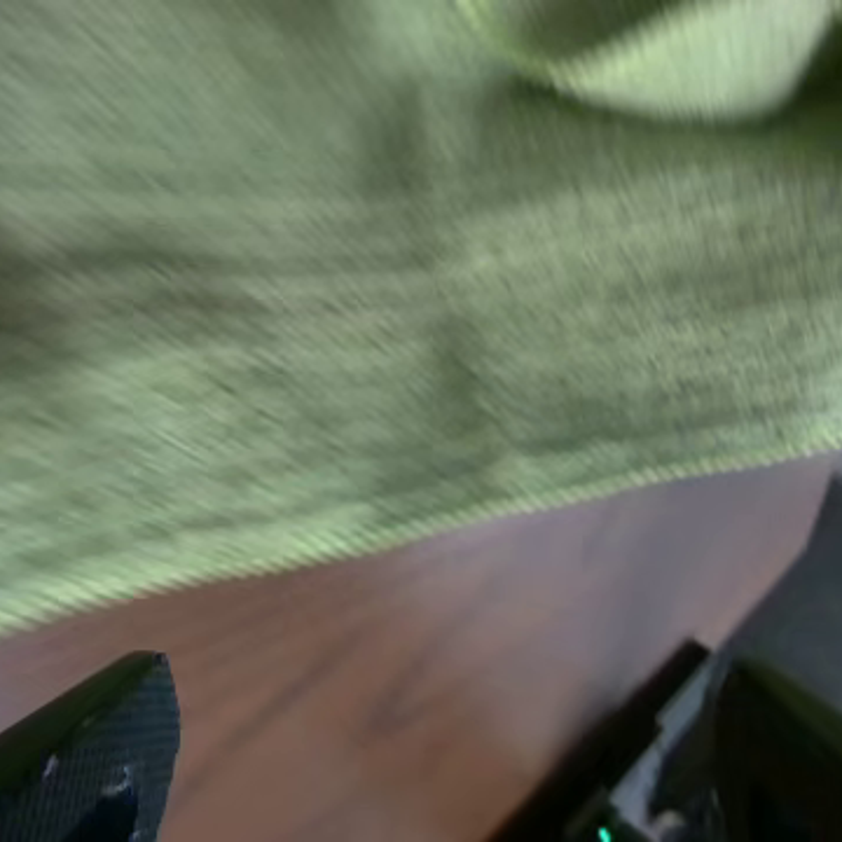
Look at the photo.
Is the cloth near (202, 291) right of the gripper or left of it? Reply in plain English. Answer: Easy: left.
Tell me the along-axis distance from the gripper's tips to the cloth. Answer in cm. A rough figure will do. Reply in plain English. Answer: 7 cm along the approach axis.
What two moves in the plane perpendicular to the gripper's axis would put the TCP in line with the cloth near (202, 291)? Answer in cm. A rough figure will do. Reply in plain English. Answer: Move 4 cm to the left and 3 cm up.
